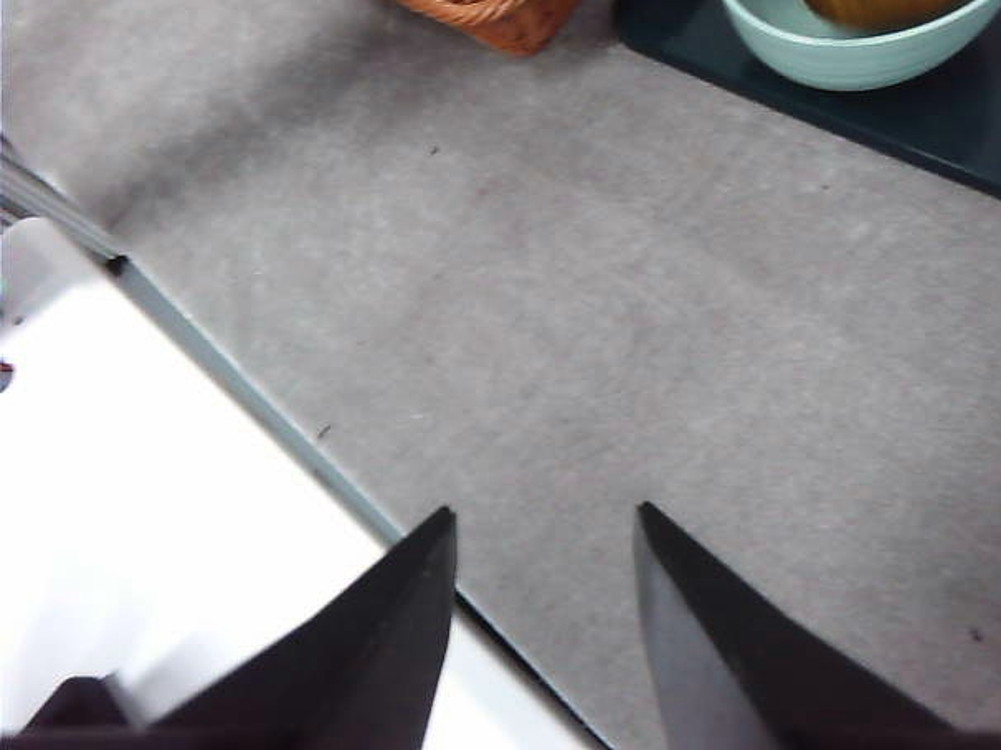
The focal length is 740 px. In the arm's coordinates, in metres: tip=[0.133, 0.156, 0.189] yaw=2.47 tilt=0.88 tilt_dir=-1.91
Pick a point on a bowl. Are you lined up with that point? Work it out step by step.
Bowl: pixel (823, 55)
Spot straight below the gripper: (714, 631)
Gap right in the picture ≈ 0.066 m
Gap up in the picture ≈ 0.195 m
Picture right, in the arm's axes = (cos(yaw), sin(yaw)) = (cos(2.47), sin(2.47)) = (-0.783, 0.622)
Picture up, in the arm's axes = (-sin(yaw), cos(yaw)) = (-0.622, -0.783)
Move = gap right * picture right + gap up * picture up = 0.066 * (-0.783, 0.622) + 0.195 * (-0.622, -0.783) = (-0.173, -0.112) m
New position = tip + move = (0.133, 0.156) + (-0.173, -0.112) = (-0.040, 0.044) m
Distance to move = sqrt((-0.173)^2 + (-0.112)^2) = 0.206 m
Lined up (within 0.02 m)? 0.206 >= 0.02, so no
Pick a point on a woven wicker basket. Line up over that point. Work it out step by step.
Woven wicker basket: pixel (512, 2)
Spot straight below the gripper: (714, 631)
Gap right in the picture ≈ -0.056 m
Gap up in the picture ≈ 0.260 m
Picture right, in the arm's axes = (cos(yaw), sin(yaw)) = (cos(2.47), sin(2.47)) = (-0.783, 0.622)
Picture up, in the arm's axes = (-sin(yaw), cos(yaw)) = (-0.622, -0.783)
Move = gap right * picture right + gap up * picture up = -0.056 * (-0.783, 0.622) + 0.260 * (-0.622, -0.783) = (-0.118, -0.238) m
New position = tip + move = (0.133, 0.156) + (-0.118, -0.238) = (0.015, -0.082) m
Distance to move = sqrt((-0.118)^2 + (-0.238)^2) = 0.266 m
Lined up before the move (within 0.02 m)? 0.266 >= 0.02, so no
